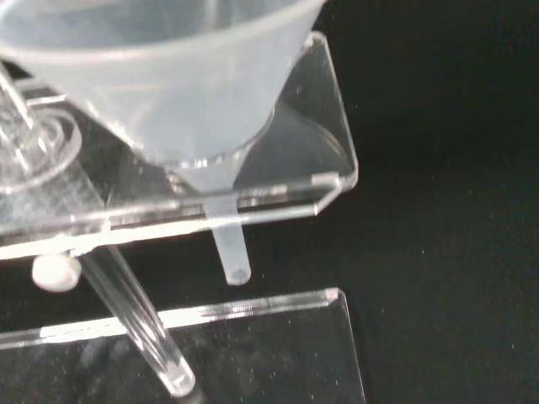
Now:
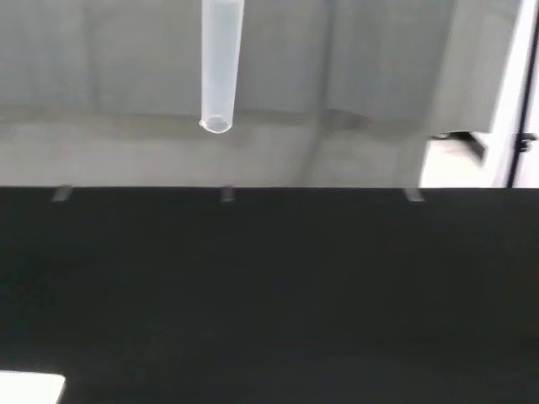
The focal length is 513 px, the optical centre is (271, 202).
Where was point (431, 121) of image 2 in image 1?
out of view
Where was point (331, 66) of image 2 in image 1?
out of view
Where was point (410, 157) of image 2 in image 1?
out of view
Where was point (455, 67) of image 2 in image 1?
out of view
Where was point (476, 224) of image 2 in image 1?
out of view
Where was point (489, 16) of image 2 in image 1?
out of view
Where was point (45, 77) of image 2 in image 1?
out of view
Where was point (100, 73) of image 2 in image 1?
out of view
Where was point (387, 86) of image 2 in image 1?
out of view
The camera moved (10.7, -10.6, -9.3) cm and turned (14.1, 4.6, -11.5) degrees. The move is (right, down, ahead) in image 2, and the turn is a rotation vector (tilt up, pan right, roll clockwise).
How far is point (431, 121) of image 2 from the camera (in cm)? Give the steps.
In image 1: out of view, so can't triangulate
Depth by eye ≈ 114.6 cm
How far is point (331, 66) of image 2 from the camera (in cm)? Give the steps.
In image 1: out of view, so can't triangulate
Depth by eye ≈ 105.2 cm
